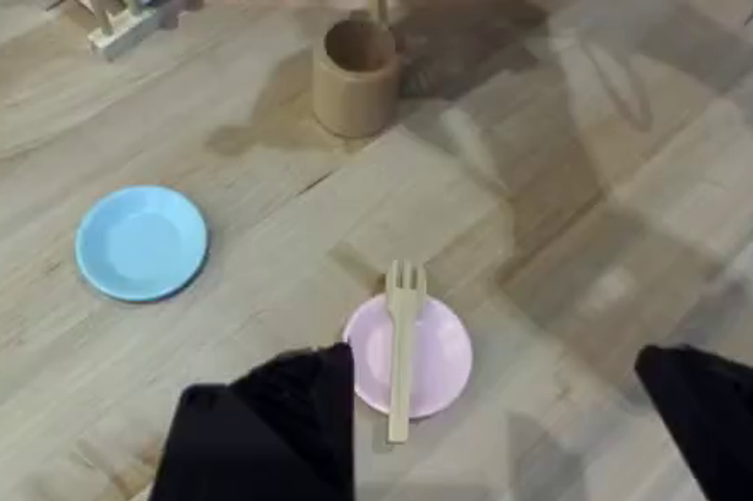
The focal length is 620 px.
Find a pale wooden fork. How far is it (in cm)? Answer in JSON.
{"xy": [401, 347], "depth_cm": 37.5}
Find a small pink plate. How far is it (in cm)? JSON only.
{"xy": [433, 358], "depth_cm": 37.9}
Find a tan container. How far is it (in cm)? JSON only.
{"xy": [356, 77], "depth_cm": 38.5}
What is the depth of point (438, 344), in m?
0.381
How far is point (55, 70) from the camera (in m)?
0.439
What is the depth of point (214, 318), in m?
0.383
